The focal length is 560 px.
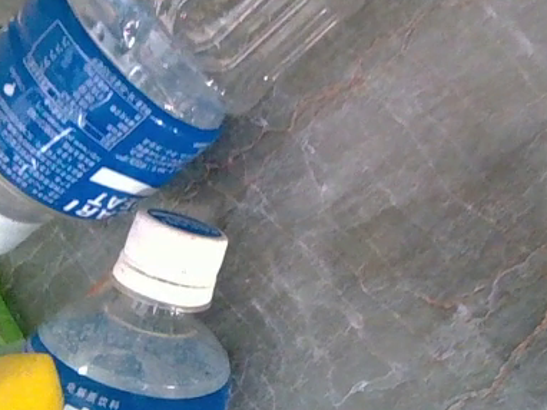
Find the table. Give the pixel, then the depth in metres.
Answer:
(517,119), 0.164 metres

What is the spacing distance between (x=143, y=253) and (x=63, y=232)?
0.076 metres

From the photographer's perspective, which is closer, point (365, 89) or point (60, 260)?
point (365, 89)

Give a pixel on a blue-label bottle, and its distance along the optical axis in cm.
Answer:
[138,407], 15.8 cm

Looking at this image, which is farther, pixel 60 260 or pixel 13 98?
pixel 60 260

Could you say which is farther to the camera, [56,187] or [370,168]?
[370,168]

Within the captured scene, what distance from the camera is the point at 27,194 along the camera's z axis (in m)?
0.163

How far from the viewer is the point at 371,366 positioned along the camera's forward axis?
7.38 inches

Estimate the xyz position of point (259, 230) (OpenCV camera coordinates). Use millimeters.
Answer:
(-4, 9, 199)

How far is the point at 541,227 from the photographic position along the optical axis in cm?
16.4

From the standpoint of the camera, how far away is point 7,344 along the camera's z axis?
0.730 ft

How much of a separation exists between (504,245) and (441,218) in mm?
21

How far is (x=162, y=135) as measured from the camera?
15.6 cm

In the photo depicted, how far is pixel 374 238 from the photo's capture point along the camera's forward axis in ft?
0.603

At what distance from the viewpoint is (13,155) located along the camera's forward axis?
0.157 m

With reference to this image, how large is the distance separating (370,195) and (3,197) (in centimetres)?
11.3

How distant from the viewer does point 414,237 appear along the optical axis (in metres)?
0.179

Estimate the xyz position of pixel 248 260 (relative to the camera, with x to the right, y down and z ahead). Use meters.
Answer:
(-0.008, 0.019, 0.201)
